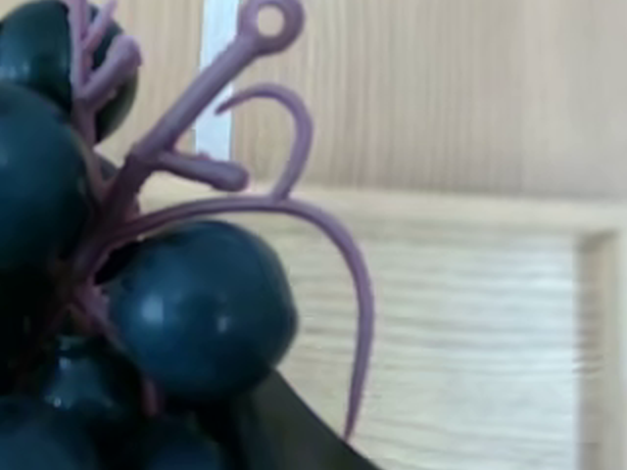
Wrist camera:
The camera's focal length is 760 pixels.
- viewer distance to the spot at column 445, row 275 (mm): 246
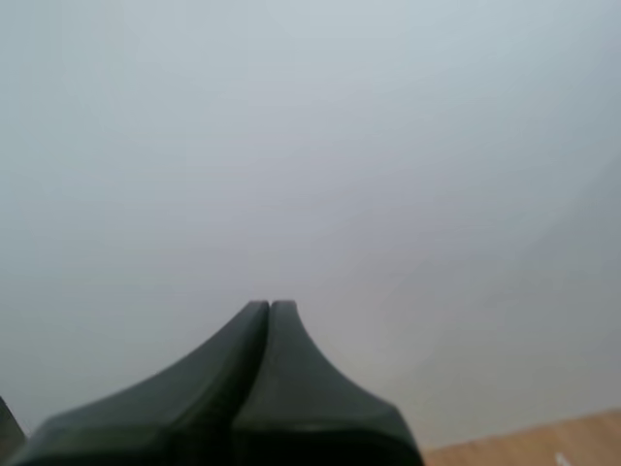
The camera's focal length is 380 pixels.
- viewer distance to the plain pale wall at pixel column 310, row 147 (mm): 479
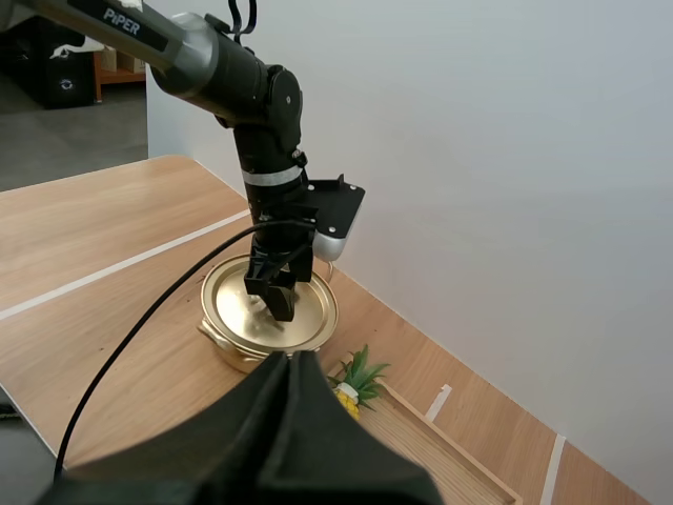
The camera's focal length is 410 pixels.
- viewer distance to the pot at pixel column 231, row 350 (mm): 438
